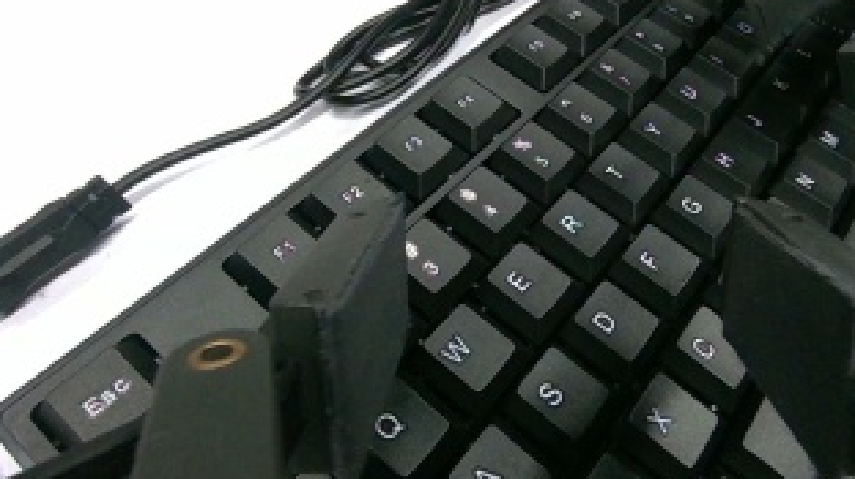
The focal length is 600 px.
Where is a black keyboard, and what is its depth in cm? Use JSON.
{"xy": [576, 414], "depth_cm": 11.0}
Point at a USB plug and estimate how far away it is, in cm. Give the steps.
Position in the image: (1, 275)
Opposite edges: (4, 235), (37, 286)
Apparent size = sqrt((37 - 4)^2 + (286 - 235)^2) = 61 px
Physical size ≈ 1.3 cm
Distance from the camera = focal length * physical size / apparent size = 600 * 1.3 / 61 = 12.8 cm
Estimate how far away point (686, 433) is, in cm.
11.1
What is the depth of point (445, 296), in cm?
12.1
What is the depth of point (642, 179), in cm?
14.3
